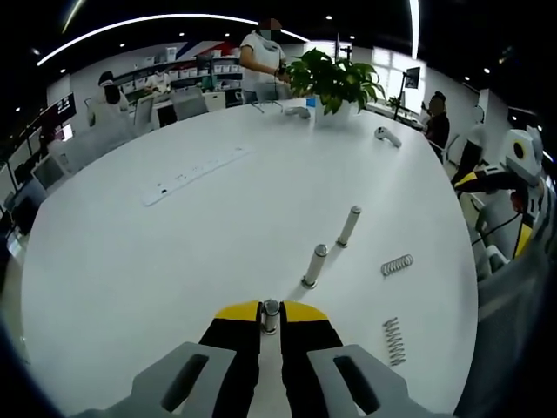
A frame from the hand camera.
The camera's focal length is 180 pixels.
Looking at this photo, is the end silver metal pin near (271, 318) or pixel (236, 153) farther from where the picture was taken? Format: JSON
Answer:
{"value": "pixel (236, 153)"}
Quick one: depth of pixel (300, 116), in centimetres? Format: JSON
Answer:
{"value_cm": 75.1}
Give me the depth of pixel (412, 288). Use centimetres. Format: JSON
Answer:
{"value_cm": 17.0}
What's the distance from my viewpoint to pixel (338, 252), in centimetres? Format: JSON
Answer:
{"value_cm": 21.5}
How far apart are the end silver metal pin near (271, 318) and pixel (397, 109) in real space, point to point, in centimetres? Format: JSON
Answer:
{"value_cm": 312.6}
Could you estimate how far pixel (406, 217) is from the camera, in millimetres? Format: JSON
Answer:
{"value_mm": 271}
